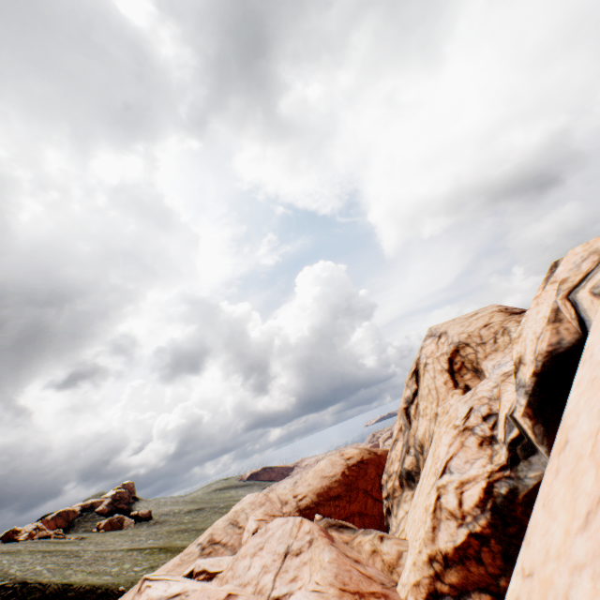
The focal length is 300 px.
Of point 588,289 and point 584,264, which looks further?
point 584,264

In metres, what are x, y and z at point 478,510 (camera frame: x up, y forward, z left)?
(-6.23, 8.88, -5.29)

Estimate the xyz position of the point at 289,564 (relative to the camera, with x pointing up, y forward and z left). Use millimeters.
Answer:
(-10663, 12078, 434)

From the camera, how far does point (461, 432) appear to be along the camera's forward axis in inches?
452

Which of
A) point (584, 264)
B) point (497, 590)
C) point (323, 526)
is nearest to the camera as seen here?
point (584, 264)

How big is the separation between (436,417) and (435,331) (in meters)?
5.58

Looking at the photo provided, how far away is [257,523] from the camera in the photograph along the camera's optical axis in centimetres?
2138

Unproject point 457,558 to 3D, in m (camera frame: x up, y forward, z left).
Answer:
(-7.41, 8.60, -4.53)

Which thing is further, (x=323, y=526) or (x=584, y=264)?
(x=323, y=526)

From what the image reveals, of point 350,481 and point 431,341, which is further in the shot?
point 350,481

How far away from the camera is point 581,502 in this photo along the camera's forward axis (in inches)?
75.7

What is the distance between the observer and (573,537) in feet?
5.97

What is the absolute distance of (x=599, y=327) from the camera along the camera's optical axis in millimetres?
3684

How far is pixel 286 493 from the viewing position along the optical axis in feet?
84.2

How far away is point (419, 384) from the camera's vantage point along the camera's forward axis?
18422mm

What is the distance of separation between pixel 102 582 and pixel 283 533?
91.3 feet

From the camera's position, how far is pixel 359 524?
72.0 feet

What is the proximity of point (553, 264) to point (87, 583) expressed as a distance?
42.4 metres

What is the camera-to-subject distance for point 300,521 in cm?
1384

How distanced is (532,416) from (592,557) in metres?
8.49

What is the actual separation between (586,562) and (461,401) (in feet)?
44.3

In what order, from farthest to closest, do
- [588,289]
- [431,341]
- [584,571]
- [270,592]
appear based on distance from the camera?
[431,341] → [270,592] → [588,289] → [584,571]

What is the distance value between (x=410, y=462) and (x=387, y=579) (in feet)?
23.1
